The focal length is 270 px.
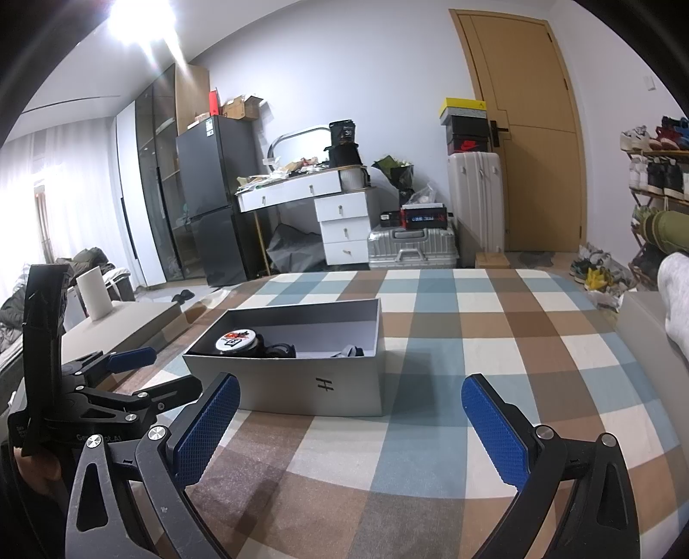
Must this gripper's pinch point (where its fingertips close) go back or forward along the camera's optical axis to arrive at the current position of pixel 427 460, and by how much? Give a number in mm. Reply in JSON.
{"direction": "forward", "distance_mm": 27}

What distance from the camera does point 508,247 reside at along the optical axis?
5.849 ft

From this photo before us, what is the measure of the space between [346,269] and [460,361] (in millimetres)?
1587

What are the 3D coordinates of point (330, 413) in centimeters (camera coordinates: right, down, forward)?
(-1.9, 9.6, 20.7)

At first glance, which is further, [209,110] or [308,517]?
[209,110]

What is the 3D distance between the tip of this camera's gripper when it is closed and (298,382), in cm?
8.4

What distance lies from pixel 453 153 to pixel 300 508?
5.620ft

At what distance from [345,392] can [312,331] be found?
0.341 feet

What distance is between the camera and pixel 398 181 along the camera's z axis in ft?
5.384

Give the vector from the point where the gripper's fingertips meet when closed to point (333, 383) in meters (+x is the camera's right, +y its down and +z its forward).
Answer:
(-0.015, 0.028, 0.063)

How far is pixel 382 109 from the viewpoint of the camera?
1.585 metres

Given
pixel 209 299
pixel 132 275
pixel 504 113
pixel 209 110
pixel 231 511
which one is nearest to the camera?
pixel 231 511

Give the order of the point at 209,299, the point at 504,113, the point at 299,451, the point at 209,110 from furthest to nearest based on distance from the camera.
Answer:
the point at 209,110, the point at 504,113, the point at 209,299, the point at 299,451

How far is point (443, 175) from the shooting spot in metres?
1.697

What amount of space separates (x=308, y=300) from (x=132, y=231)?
3.122 m

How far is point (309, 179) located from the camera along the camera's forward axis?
5.020 feet

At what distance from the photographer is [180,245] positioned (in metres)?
2.184

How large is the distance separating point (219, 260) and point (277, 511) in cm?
218.1

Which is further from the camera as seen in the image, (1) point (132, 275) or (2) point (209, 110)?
(1) point (132, 275)

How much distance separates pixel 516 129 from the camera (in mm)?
1368

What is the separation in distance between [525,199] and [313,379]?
6.837 feet

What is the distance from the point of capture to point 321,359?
18.4 cm

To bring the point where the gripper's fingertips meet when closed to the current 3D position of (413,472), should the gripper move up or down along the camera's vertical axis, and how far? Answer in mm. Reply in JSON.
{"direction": "down", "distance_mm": 83}

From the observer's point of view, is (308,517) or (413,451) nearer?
(308,517)

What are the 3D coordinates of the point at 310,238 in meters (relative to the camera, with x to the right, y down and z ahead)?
(-0.331, -0.474, 2.037)

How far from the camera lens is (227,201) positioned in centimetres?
172.8

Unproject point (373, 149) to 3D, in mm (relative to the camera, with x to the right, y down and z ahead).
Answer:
(154, -1106, 1749)
